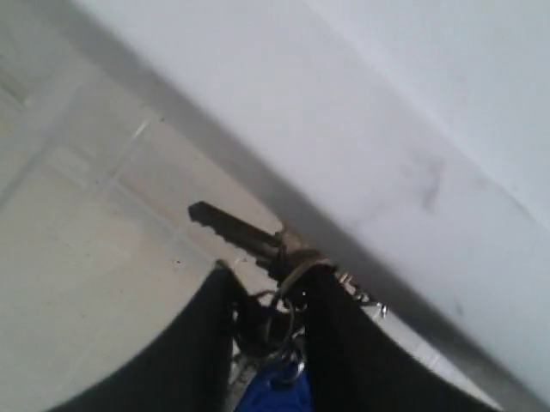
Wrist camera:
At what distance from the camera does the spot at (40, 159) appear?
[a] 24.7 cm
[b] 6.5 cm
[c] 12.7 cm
a
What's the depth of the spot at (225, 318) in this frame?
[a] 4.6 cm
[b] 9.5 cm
b
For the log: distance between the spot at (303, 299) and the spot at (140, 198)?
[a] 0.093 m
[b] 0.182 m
b
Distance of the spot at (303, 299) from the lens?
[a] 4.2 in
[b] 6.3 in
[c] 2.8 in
a
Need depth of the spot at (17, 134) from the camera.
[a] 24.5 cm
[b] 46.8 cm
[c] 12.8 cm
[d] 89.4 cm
a
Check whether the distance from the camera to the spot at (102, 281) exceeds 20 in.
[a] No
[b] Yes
a
